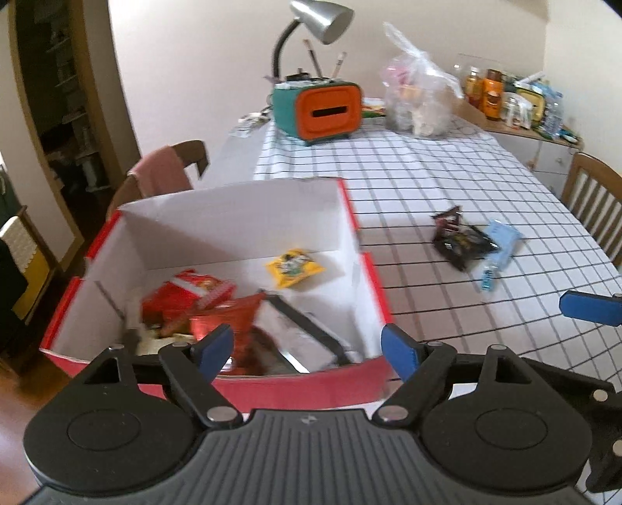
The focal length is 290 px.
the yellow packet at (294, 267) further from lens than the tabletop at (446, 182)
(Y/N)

N

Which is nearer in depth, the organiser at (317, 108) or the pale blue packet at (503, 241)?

pale blue packet

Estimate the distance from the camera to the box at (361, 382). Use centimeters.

19

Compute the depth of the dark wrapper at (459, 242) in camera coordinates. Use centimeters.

34

